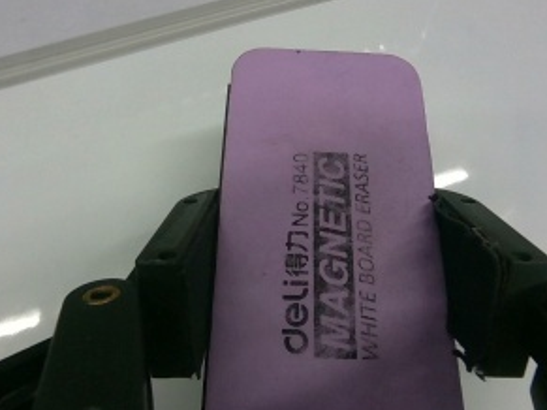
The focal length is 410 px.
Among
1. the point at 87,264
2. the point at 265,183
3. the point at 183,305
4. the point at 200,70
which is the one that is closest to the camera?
the point at 183,305

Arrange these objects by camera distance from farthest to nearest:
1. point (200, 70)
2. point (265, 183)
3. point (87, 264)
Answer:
point (200, 70) → point (87, 264) → point (265, 183)

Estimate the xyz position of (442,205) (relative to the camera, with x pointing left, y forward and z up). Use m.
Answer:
(-0.036, 0.086, 0.000)

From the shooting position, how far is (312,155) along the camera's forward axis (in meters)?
0.09

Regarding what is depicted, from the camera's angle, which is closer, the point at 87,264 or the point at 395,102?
the point at 395,102

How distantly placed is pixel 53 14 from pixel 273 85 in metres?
0.17

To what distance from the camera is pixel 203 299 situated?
7.4 centimetres

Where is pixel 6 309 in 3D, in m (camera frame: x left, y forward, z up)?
(0.086, 0.134, -0.034)

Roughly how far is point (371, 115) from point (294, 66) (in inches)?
0.88

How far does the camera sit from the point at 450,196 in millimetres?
87

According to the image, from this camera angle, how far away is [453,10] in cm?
19.0

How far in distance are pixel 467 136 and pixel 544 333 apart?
0.11 meters

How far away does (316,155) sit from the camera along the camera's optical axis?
0.09 m

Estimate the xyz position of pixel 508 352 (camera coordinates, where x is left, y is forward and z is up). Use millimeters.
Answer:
(-39, 67, -25)

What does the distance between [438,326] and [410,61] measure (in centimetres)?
13.5

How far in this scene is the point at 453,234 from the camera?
78mm

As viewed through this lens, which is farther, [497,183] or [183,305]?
[497,183]

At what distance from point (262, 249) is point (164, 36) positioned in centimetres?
14.2

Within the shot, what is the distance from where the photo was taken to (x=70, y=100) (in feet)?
0.56

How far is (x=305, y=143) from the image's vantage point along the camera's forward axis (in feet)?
0.30

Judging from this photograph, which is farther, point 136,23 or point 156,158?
point 136,23

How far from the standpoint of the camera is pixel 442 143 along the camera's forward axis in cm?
15.8

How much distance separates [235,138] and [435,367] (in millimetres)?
62
